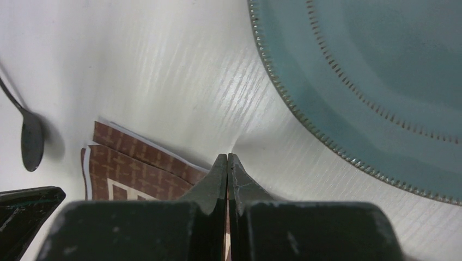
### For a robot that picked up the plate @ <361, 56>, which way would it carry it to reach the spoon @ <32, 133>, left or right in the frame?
Left.

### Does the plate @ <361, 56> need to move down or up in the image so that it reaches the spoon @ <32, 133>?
Down.

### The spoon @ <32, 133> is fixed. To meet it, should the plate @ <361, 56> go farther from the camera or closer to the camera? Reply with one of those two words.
Farther.

